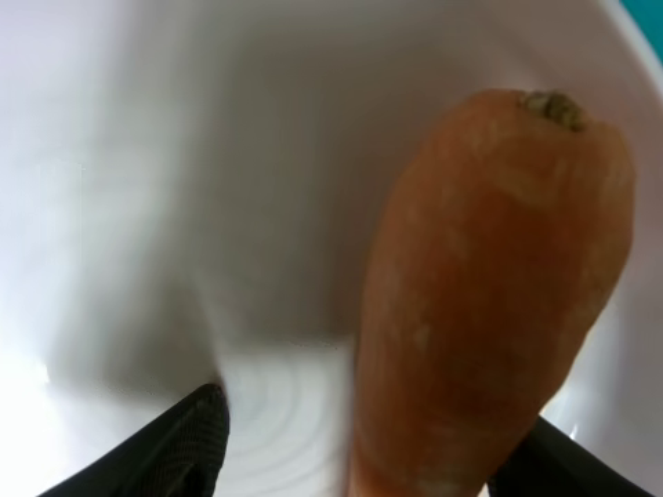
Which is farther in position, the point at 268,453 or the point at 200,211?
the point at 268,453

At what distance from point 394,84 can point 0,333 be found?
89 mm

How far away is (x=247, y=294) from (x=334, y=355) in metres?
0.02

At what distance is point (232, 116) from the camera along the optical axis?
0.07m

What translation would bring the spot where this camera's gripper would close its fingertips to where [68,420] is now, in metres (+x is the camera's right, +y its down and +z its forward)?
(-0.062, 0.004, 0.006)

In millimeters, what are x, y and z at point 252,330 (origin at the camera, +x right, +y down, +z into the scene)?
(-15, 16, 88)

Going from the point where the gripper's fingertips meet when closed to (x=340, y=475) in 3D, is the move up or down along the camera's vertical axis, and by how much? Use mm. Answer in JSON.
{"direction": "down", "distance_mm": 19}

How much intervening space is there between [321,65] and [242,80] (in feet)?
0.04

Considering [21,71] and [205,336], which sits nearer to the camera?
[21,71]

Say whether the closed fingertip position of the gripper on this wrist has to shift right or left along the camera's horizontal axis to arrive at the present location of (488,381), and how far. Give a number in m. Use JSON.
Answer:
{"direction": "right", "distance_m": 0.017}

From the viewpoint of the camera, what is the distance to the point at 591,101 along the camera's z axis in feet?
0.21

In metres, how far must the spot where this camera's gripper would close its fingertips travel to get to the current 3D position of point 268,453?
0.02

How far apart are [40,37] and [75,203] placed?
0.03m

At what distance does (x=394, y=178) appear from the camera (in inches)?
2.89

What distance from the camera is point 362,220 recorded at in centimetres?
7.7

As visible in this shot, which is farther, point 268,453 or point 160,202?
point 268,453

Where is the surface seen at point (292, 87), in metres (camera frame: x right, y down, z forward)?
(-0.006, -0.024, 0.069)

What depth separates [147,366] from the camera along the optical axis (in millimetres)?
94

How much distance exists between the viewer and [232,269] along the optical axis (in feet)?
0.27

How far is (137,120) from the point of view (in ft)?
0.24

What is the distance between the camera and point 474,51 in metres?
0.07

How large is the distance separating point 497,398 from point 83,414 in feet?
0.29

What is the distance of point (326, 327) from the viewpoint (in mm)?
86

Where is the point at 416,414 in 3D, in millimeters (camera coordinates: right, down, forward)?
(13, 25, 67)
